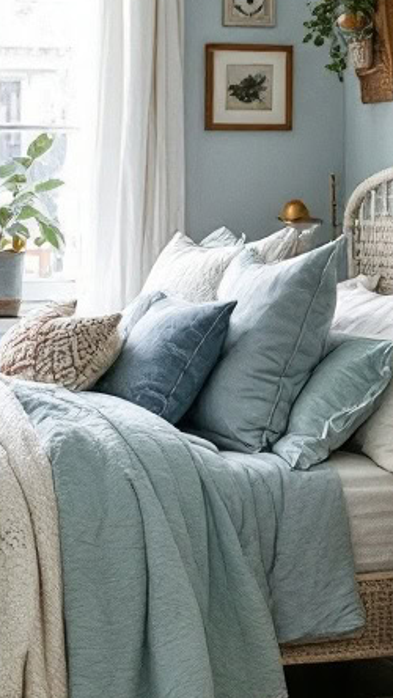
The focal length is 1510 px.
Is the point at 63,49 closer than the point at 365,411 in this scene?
No

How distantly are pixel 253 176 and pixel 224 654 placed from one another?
2.01m

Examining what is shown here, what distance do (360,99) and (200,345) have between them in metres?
1.49

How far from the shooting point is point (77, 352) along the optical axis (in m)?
3.51

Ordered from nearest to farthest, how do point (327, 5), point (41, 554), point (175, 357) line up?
1. point (41, 554)
2. point (175, 357)
3. point (327, 5)

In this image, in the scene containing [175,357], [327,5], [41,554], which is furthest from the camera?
[327,5]

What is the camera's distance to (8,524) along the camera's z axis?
2.81 meters

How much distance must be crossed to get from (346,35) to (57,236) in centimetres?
105

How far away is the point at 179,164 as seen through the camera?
4.44 metres

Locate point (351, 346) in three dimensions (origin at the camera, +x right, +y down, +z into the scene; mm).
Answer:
(346, -6, 3392)

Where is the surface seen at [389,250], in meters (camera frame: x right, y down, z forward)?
(0.53, -0.27, 4.14)

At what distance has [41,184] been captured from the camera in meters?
4.45

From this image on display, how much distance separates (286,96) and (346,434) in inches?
66.5

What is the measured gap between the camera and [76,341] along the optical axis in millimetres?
3521

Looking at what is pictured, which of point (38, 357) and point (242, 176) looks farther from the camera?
point (242, 176)

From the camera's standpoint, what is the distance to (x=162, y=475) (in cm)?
295

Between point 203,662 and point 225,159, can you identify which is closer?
point 203,662

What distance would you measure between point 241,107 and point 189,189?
30 centimetres

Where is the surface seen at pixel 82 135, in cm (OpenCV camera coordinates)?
(-34, -63, 443)

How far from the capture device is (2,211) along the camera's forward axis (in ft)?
14.3

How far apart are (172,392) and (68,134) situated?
153 cm

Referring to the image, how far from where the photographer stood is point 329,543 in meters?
3.12

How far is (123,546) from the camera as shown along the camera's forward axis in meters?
2.89
